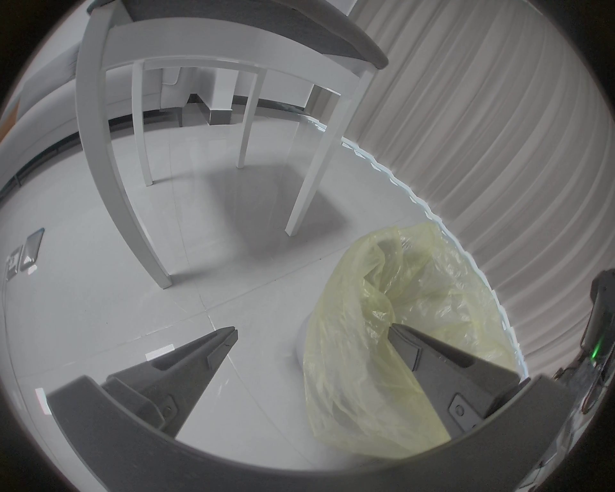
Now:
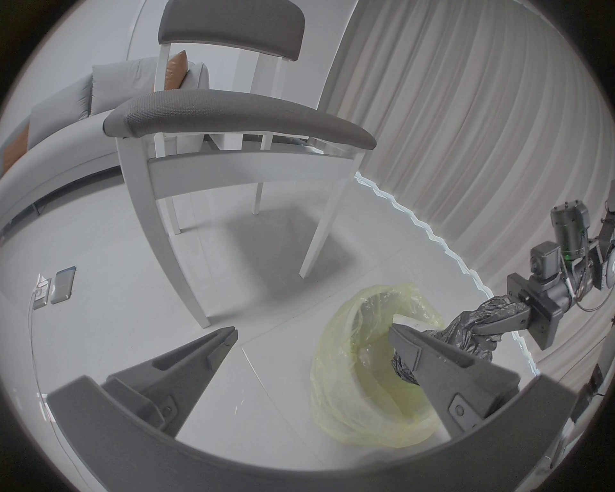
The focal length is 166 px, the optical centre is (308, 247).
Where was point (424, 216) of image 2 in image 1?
[423, 193]
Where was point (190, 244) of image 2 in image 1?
[161, 196]
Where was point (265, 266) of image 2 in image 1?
[245, 221]
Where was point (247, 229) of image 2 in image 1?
[229, 181]
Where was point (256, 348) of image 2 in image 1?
[226, 316]
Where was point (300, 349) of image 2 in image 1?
[282, 319]
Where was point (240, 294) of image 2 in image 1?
[212, 250]
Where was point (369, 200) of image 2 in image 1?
[366, 170]
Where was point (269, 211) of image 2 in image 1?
[255, 166]
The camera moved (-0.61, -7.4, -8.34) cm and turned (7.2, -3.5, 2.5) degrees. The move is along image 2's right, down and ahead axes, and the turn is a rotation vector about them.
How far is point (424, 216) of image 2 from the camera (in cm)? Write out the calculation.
Match in image 1: (423, 193)
Lens distortion: too large to triangulate
Depth by eye ≈ 120.6 cm
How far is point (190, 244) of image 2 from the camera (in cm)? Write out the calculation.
Match in image 1: (161, 196)
Lens distortion: too large to triangulate
Depth by eye ≈ 50.7 cm
